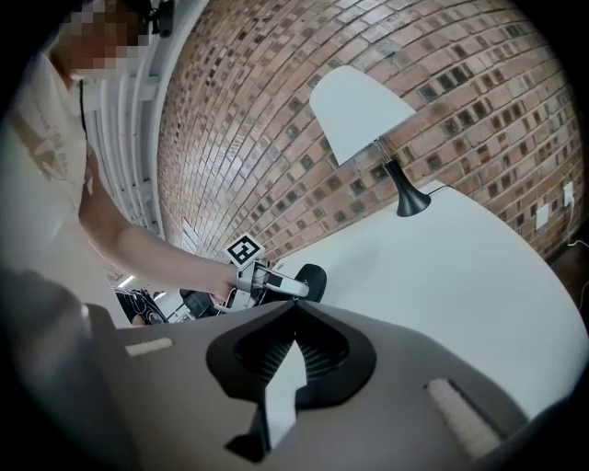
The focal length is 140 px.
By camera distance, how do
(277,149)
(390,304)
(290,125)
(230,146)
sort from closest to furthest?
(390,304) < (290,125) < (277,149) < (230,146)

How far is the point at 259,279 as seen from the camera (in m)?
0.243

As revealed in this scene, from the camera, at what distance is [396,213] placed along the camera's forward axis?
0.342 m

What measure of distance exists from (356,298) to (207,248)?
152.6 centimetres

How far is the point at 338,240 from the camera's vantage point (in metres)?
0.485

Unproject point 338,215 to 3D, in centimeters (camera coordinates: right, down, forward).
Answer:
(16.1, -6.8, 52.4)

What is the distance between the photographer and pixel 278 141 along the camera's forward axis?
47.7 centimetres

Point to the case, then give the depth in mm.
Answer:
[315, 275], 284 mm

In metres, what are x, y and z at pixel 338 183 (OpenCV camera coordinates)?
(0.146, -0.175, 0.464)

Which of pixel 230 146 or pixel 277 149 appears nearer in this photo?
pixel 277 149

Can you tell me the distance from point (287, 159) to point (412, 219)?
460 mm

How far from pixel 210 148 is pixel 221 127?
157 mm

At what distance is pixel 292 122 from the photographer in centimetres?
41.9

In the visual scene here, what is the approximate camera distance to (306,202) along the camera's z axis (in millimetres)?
558

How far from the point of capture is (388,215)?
1.200 feet

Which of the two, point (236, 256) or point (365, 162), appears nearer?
point (236, 256)

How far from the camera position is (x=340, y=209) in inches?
19.99

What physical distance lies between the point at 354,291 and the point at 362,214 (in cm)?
32.3
